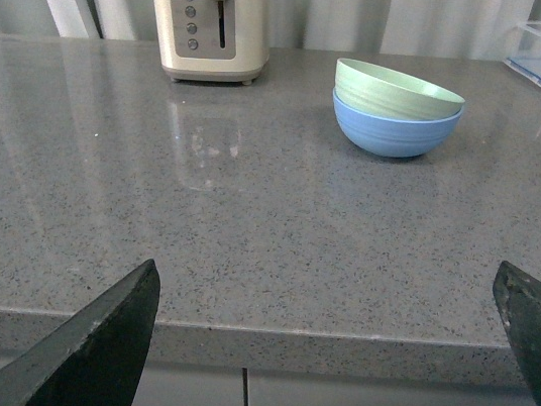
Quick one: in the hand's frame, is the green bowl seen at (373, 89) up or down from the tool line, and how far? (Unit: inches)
For the arm to point straight at the green bowl seen at (373, 89), its up/down shift in the gripper's own frame is 1.4 in down.
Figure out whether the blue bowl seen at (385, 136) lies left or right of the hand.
Easy: right.
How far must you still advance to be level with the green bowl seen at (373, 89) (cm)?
The green bowl seen at (373, 89) is 29.3 cm ahead.
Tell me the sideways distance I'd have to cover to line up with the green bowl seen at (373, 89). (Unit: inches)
Something like 2.9 in to the right.
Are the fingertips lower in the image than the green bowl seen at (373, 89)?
Yes.
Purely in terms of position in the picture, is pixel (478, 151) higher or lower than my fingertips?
Pixel (478, 151) is higher in the picture.
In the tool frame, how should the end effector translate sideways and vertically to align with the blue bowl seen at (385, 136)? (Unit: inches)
The sideways and vertical offset from the gripper's axis to the blue bowl seen at (385, 136) is 3.4 in to the right and 3.1 in down.
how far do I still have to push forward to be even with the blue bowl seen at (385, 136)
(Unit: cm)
Roughly 28.1 cm.
